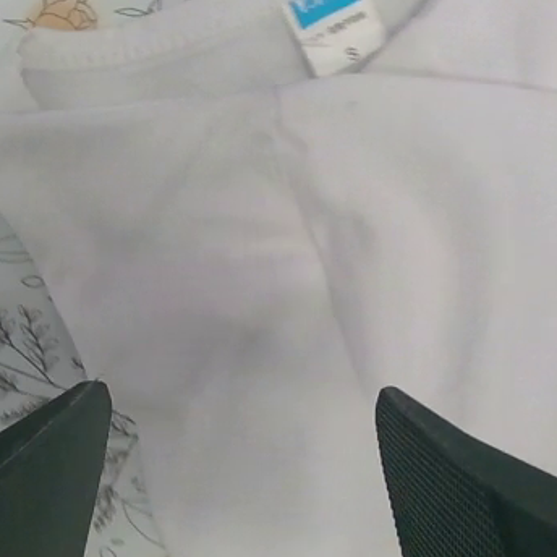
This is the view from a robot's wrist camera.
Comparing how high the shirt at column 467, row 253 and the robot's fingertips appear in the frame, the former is higher.
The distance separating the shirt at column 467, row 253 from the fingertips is 108 mm.
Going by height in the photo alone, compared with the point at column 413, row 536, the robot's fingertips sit higher.
